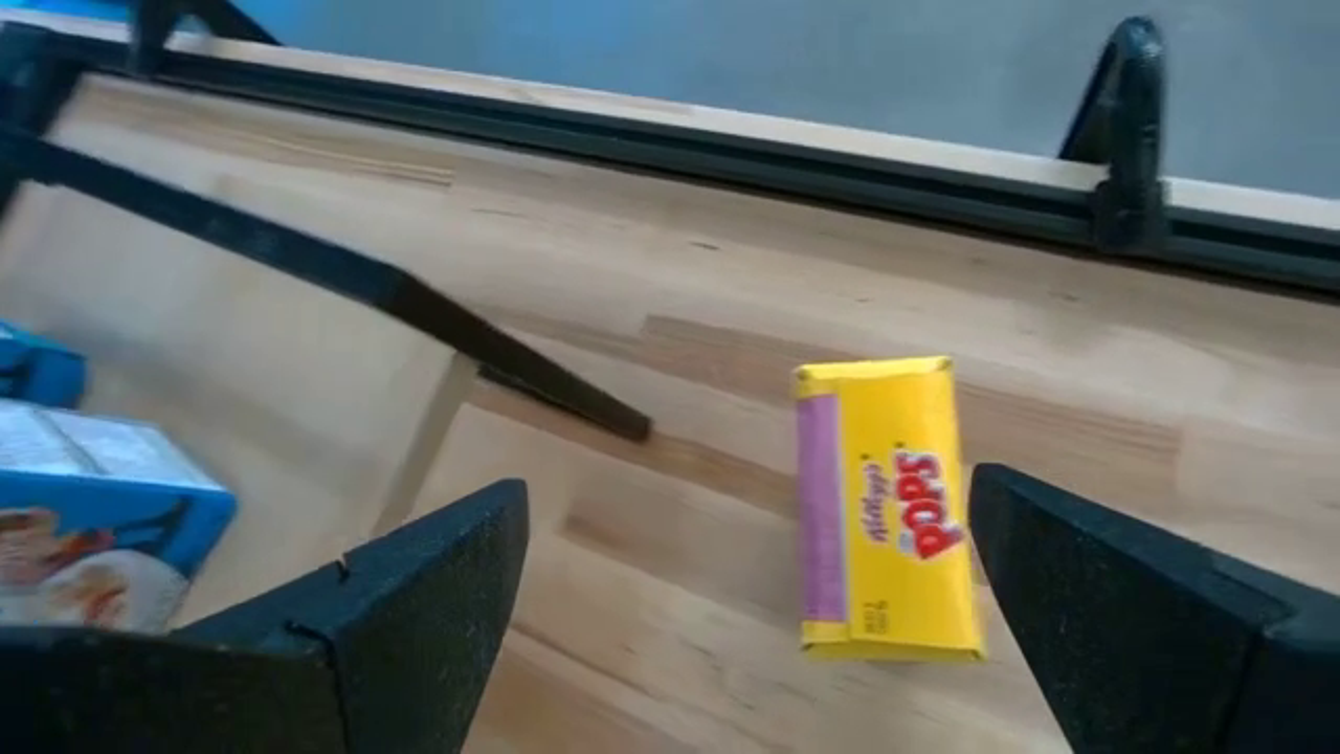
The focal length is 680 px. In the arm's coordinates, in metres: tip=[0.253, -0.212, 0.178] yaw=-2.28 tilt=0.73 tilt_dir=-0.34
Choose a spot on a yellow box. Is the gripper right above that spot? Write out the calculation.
Yellow box: at (884, 533)
Spot straight below the gripper: (806, 529)
Gap right in the image ≈ 0.018 m
Gap up in the image ≈ -0.001 m
Image right, in the arm's axes = (cos(yaw), sin(yaw)) = (cos(-2.28), sin(-2.28)) = (-0.651, -0.759)
Image up, in the arm's axes = (-sin(yaw), cos(yaw)) = (0.759, -0.651)
Move = gap right × image right + gap up × image up = 0.018 × (-0.651, -0.759) + (-0.001) × (0.759, -0.651) = (-0.012, -0.013) m
Goal = tip + move = (0.253, -0.212) + (-0.012, -0.013) = (0.241, -0.225) m
Distance to move = √((-0.012)² + (-0.013)²) = 0.018 m
Lined up (within 0.02 m)? 0.018 < 0.02, so yes
